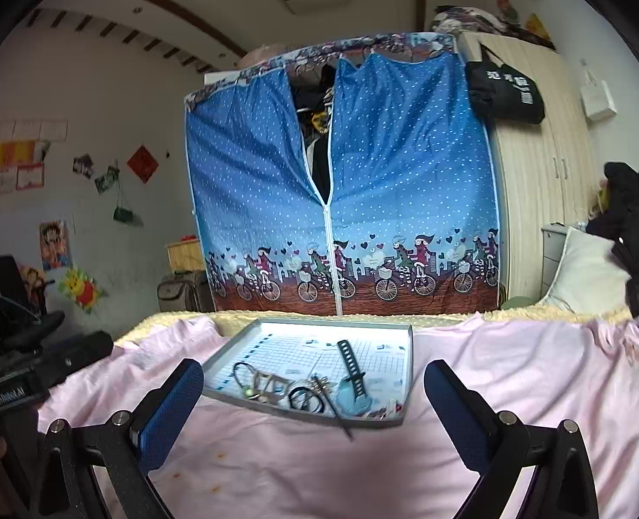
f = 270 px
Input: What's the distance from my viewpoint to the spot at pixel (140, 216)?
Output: 2118 millimeters.
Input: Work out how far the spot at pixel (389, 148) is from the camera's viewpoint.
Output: 1044 millimeters.
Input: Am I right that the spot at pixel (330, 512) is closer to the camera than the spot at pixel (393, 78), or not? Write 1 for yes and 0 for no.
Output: 1
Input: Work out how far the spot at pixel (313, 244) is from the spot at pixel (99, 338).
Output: 1077 millimeters.
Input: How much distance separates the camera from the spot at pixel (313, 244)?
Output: 1184 millimeters.
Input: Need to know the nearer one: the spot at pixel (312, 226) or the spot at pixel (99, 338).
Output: The spot at pixel (99, 338).
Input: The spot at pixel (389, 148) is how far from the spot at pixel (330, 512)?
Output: 1175 millimeters.
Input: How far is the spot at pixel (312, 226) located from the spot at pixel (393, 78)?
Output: 805 millimeters.
